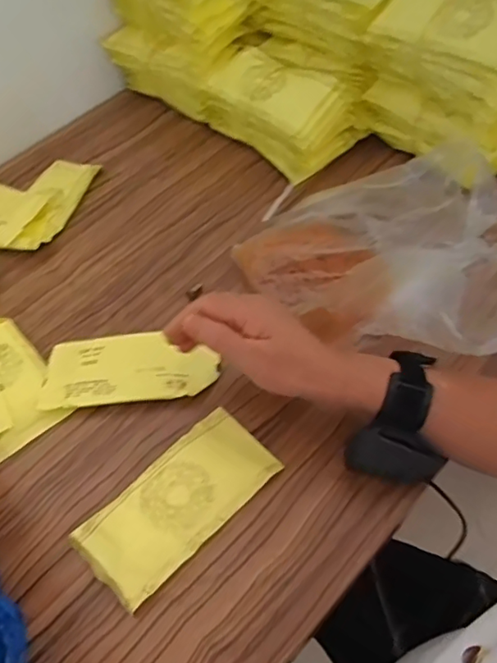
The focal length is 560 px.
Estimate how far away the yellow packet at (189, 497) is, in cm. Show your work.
Edge pixels: (97, 577), (248, 430)
True span ≈ 17.6 cm
Apparent span = √((248 - 97)² + (577 - 430)²) = 211 px
Distance from the camera = focal length · true span / apparent span = 560 · 17.6 / 211 = 46.7 cm
